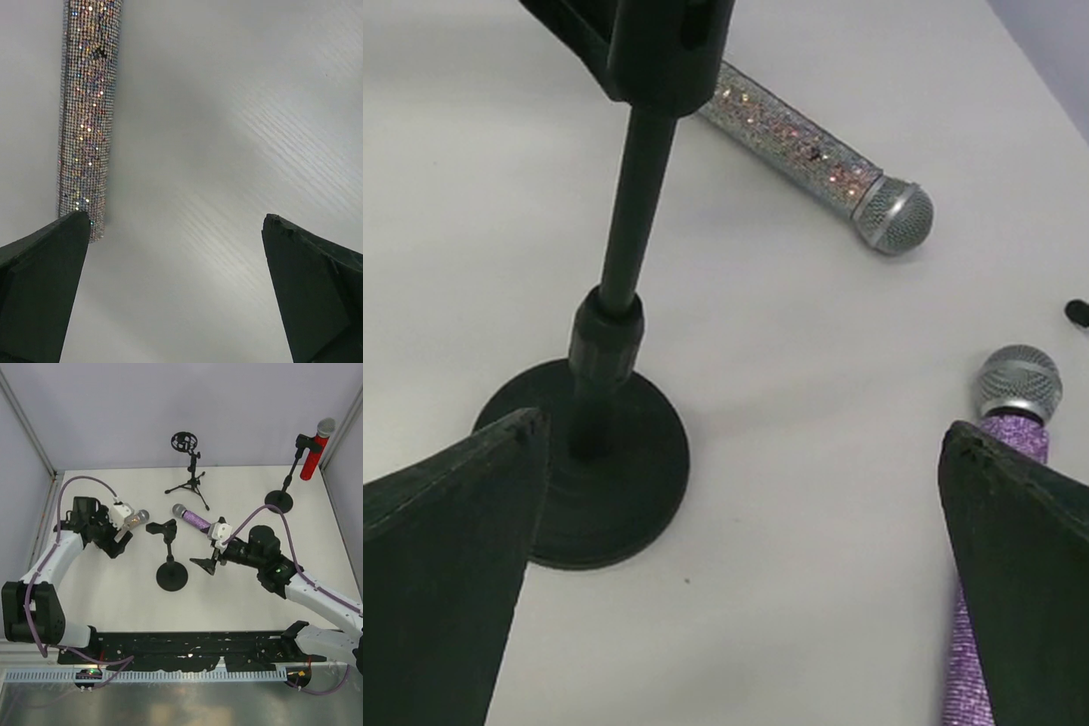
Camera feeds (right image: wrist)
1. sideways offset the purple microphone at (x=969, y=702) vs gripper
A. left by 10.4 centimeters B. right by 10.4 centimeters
B
